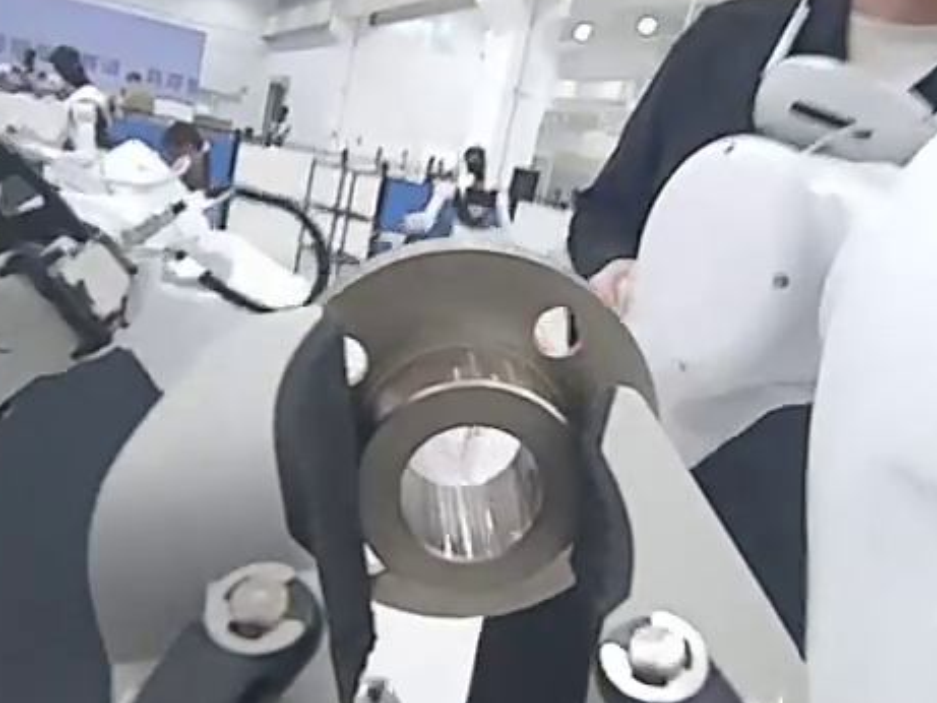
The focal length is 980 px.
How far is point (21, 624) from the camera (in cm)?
118.2
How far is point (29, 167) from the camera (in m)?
0.428
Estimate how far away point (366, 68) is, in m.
6.995
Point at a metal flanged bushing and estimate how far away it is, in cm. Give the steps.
Pixel: (494, 356)
Opposite edges: (473, 248), (530, 603)
Span in the image = √((530 - 473)² + (603 - 248)²) = 360 px
Real span ≈ 5.0 cm
Depth = focal length × real span / span in the image = 980 × 5.0 / 360 = 13.6 cm
